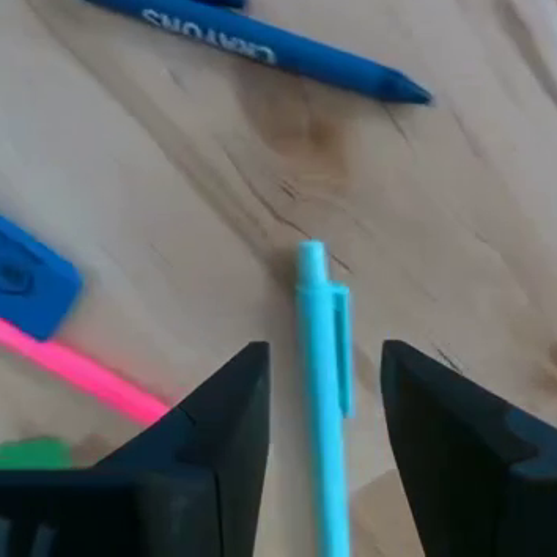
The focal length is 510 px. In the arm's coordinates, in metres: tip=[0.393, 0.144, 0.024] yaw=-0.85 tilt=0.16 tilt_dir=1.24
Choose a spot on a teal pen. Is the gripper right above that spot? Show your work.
Teal pen: pixel (324, 296)
Where the gripper would land: (332, 326)
Offset right in the picture: about -0.002 m
Offset up in the picture: about 0.008 m
Picture right, in the arm's axes = (cos(yaw), sin(yaw)) = (cos(-0.85), sin(-0.85)) = (0.660, -0.751)
Picture up, in the arm's axes = (-sin(yaw), cos(yaw)) = (0.751, 0.660)
Move = offset right * picture right + offset up * picture up = -0.002 * (0.660, -0.751) + 0.008 * (0.751, 0.660) = (0.005, 0.007) m
Target = tip + move = (0.393, 0.144) + (0.005, 0.007) = (0.398, 0.151) m
Length of the move = sqrt(0.005^2 + 0.007^2) = 0.009 m
Lined up (within 0.02 m)? 0.009 < 0.02, so yes
